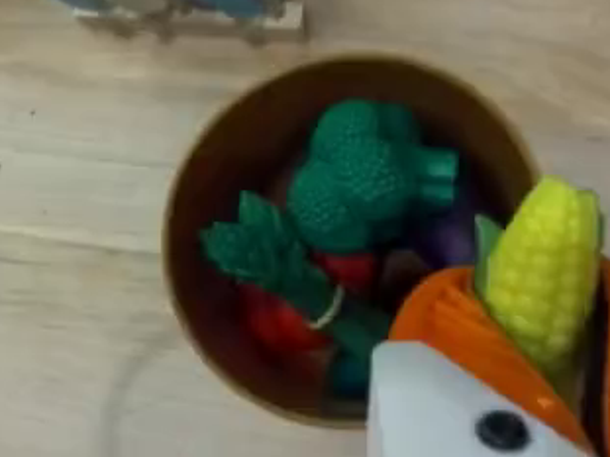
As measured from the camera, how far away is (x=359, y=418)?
0.248m

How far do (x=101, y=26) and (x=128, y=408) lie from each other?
0.688ft

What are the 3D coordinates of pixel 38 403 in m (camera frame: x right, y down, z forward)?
(-0.134, 0.089, 0.370)

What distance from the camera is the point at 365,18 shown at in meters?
0.378

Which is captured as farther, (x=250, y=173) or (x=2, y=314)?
(x=2, y=314)

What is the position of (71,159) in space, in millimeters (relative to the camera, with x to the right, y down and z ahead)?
(-125, -37, 397)

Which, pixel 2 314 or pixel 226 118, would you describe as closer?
pixel 226 118

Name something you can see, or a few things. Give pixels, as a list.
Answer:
- vegetable (542, 265)

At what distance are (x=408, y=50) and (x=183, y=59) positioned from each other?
0.122 meters

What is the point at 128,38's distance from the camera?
40.6 centimetres

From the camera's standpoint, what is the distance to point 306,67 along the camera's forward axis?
0.270m

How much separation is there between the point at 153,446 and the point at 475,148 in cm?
21.0

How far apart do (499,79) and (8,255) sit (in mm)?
272

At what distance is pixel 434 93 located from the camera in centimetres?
26.7

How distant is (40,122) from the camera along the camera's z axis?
407mm

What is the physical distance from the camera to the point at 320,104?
0.293 metres

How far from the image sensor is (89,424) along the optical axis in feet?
1.186

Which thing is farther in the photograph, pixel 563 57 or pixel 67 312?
pixel 67 312
